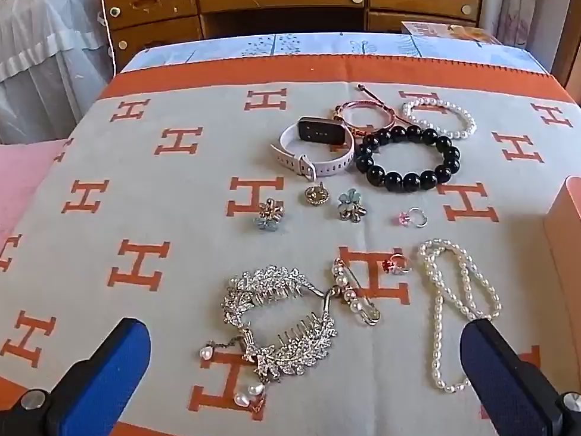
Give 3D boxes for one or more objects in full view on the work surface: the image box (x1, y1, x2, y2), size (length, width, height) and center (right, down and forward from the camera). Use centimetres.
1. flower earring: [338, 188, 367, 223], [2.1, 1.4, 1.6], [4.5, -0.9, 27.1] cm

